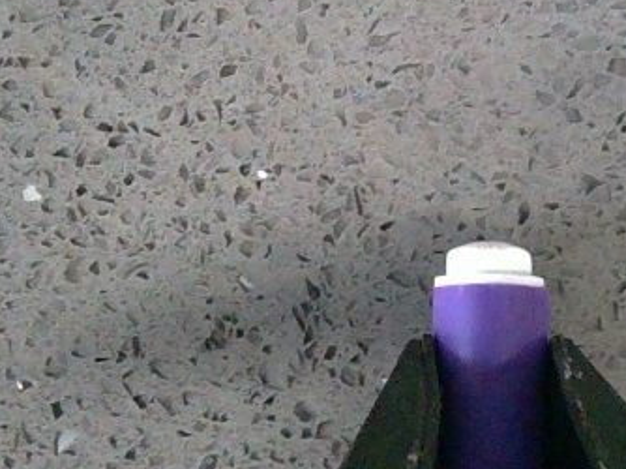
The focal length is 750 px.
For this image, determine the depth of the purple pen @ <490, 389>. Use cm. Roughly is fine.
9cm
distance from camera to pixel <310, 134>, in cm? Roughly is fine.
12cm
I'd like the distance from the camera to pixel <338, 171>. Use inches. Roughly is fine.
5in
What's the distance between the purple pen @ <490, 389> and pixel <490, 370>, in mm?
2mm
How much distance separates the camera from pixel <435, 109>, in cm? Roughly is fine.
12cm
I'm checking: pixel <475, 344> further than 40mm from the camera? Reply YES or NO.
YES
